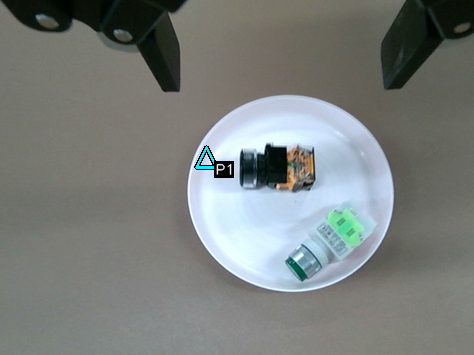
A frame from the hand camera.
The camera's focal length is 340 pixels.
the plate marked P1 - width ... 186 mm
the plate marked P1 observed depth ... 324 mm
